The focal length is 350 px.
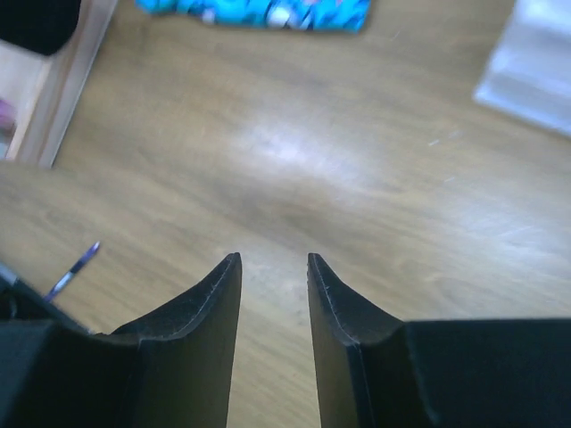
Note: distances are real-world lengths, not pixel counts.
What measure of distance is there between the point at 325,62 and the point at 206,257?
9.92 inches

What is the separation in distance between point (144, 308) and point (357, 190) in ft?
0.97

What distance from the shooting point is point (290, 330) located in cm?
37.2

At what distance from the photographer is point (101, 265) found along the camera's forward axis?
458mm

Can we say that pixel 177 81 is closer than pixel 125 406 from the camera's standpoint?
No

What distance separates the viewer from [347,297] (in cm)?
9.6

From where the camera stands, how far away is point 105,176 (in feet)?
1.51

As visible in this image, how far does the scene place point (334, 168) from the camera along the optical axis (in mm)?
362

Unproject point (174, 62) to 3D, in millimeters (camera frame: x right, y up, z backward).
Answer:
(-140, 189, -430)

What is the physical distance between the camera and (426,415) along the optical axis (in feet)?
0.10

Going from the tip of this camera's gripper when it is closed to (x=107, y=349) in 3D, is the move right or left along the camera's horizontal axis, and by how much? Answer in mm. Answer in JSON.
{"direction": "left", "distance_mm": 17}

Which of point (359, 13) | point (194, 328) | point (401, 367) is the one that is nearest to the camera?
point (401, 367)

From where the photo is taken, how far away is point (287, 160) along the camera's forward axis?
379 mm

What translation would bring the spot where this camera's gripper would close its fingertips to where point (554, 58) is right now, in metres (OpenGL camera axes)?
(0.175, 0.120, -0.070)

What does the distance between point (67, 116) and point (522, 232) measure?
0.56 m

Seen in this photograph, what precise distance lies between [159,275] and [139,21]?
0.33 m

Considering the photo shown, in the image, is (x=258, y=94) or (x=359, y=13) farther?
(x=258, y=94)

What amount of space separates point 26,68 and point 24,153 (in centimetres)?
15.6

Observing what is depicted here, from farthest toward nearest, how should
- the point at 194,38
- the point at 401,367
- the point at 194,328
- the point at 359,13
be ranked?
the point at 194,38, the point at 359,13, the point at 194,328, the point at 401,367

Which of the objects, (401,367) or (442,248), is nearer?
(401,367)

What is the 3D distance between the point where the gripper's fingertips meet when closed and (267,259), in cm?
23.6

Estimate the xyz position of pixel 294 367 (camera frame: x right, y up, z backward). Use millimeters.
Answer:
(7, -161, -369)

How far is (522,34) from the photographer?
0.712 feet

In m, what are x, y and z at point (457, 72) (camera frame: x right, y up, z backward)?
(0.160, 0.135, -0.327)

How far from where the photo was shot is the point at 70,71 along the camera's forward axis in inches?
17.73

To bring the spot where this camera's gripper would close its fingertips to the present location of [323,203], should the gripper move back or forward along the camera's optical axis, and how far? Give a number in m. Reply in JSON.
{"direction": "forward", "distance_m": 0.216}

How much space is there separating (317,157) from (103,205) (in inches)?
11.52
